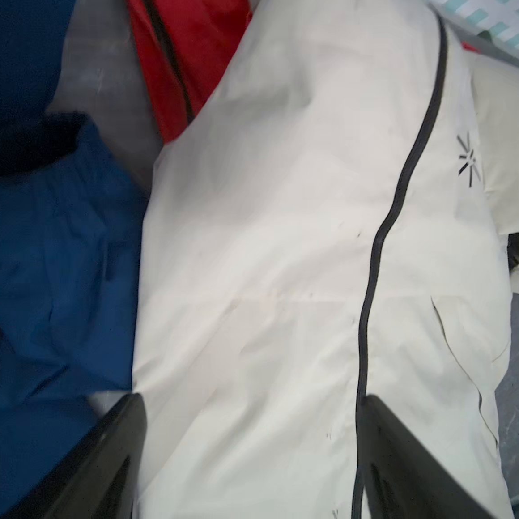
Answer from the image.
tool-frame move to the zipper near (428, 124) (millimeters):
142 to the right; 59 up; 189 forward
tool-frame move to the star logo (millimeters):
202 to the right; 30 up; 219 forward
